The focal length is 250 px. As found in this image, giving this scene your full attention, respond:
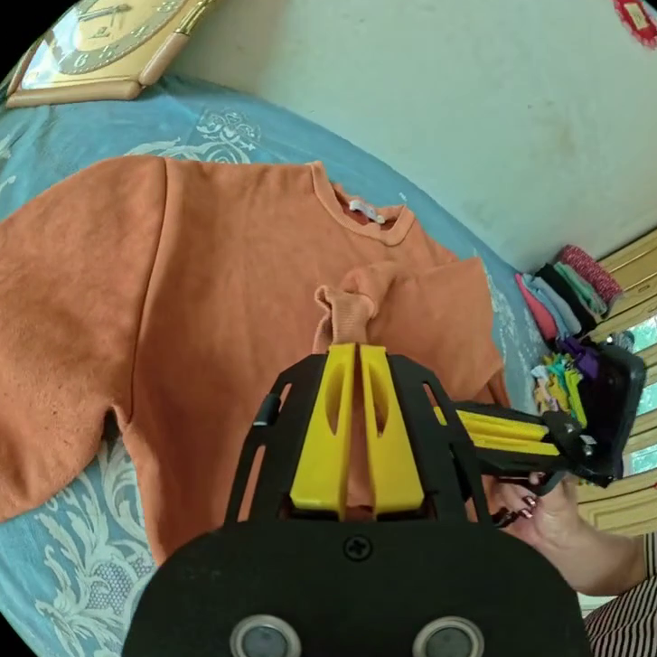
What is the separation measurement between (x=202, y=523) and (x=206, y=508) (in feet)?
0.04

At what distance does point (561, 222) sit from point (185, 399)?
1612 mm

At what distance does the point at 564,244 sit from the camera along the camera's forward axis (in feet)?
3.42

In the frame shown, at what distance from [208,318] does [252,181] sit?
8.20 inches

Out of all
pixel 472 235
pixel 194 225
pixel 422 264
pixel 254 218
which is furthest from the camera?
pixel 472 235

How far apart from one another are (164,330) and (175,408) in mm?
60

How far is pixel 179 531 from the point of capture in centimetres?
12.3

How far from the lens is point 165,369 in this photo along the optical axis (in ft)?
0.56

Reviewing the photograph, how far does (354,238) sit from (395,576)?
0.40 m

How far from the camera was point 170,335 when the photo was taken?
0.18m

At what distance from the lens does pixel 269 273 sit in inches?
11.05

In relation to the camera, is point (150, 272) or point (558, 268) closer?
point (150, 272)

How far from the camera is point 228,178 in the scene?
0.942ft

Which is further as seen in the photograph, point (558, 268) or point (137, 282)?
point (558, 268)

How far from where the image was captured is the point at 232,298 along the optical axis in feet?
0.80

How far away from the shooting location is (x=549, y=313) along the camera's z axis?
3.366 ft

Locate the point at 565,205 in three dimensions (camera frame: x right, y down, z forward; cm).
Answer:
(109.3, -63.5, 79.8)

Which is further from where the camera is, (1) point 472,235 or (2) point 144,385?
(1) point 472,235

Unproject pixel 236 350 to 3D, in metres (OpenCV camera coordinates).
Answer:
(-0.084, 0.018, 0.224)

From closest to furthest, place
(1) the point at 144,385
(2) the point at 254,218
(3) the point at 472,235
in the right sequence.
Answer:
1. (1) the point at 144,385
2. (2) the point at 254,218
3. (3) the point at 472,235

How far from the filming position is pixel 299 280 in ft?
0.98

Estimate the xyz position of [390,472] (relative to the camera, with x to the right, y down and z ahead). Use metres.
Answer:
(0.017, 0.041, 0.064)

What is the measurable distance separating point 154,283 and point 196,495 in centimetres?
16.5
